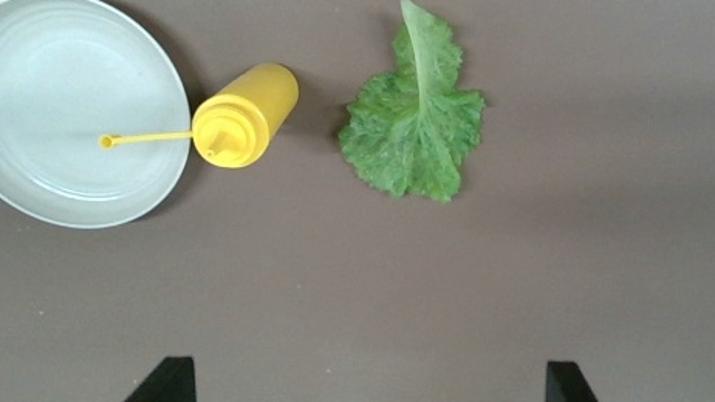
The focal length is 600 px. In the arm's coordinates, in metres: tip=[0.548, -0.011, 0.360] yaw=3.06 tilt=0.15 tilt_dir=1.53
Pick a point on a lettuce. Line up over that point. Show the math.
Lettuce: at (415, 113)
Spot straight below the gripper: (395, 119)
Offset right in the image ~ 0.017 m
Offset up in the image ~ 0.005 m
Image right, in the arm's axes = (cos(yaw), sin(yaw)) = (cos(3.06), sin(3.06)) = (-0.997, 0.082)
Image up, in the arm's axes = (-sin(yaw), cos(yaw)) = (-0.082, -0.997)
Move = offset right * image right + offset up * image up = 0.017 * (-0.997, 0.082) + 0.005 * (-0.082, -0.997) = (-0.017, -0.004) m
New position = tip + move = (0.548, -0.011) + (-0.017, -0.004) = (0.531, -0.015) m
Distance to move = sqrt((-0.017)**2 + (-0.004)**2) = 0.017 m
Lined up to begin with (within 0.02 m)? 0.017 < 0.02, so yes
